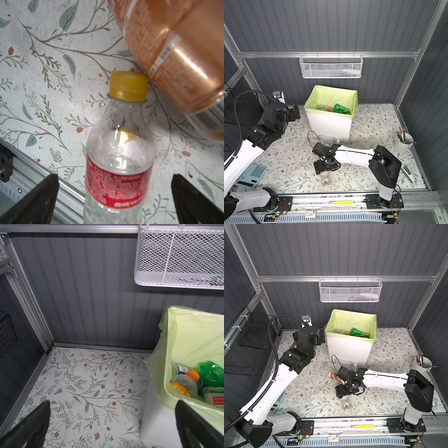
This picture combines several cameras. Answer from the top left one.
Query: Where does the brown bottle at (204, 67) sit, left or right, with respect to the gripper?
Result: right
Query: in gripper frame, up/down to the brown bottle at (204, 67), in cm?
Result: up 7.8cm
